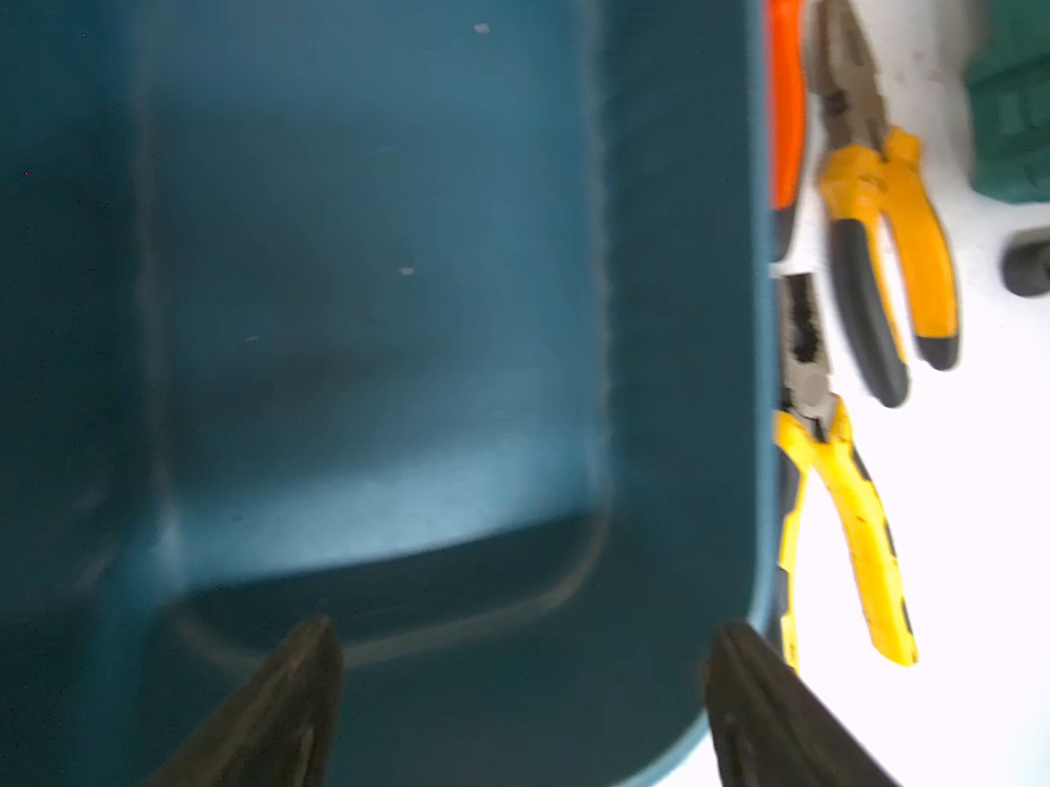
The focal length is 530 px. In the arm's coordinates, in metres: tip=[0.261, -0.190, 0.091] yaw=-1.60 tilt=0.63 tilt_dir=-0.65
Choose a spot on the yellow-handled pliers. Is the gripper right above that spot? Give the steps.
Yellow-handled pliers: at (870, 184)
Spot straight below the gripper: (429, 526)
Gap right in the picture: about 0.173 m
Gap up in the picture: about 0.114 m
Picture right, in the arm's axes = (cos(yaw), sin(yaw)) = (cos(-1.60), sin(-1.60)) = (-0.029, -1.000)
Picture up, in the arm's axes = (-sin(yaw), cos(yaw)) = (1.000, -0.029)
Move = gap right * picture right + gap up * picture up = 0.173 * (-0.029, -1.000) + 0.114 * (1.000, -0.029) = (0.109, -0.176) m
Target = tip + move = (0.261, -0.190) + (0.109, -0.176) = (0.370, -0.366) m
Distance to move = sqrt(0.109^2 + (-0.176)^2) = 0.207 m
Lined up (within 0.02 m)? 0.207 >= 0.02, so no
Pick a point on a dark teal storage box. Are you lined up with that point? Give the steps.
Dark teal storage box: at (330, 155)
Spot straight below the gripper: (429, 526)
Gap right in the picture: about -0.030 m
Gap up in the picture: about 0.105 m
Picture right, in the arm's axes = (cos(yaw), sin(yaw)) = (cos(-1.60), sin(-1.60)) = (-0.029, -1.000)
Picture up, in the arm's axes = (-sin(yaw), cos(yaw)) = (1.000, -0.029)
Move = gap right * picture right + gap up * picture up = -0.030 * (-0.029, -1.000) + 0.105 * (1.000, -0.029) = (0.106, 0.027) m
Target = tip + move = (0.261, -0.190) + (0.106, 0.027) = (0.367, -0.163) m
Distance to move = sqrt(0.106^2 + 0.027^2) = 0.109 m
Lined up (within 0.02 m)? 0.109 >= 0.02, so no
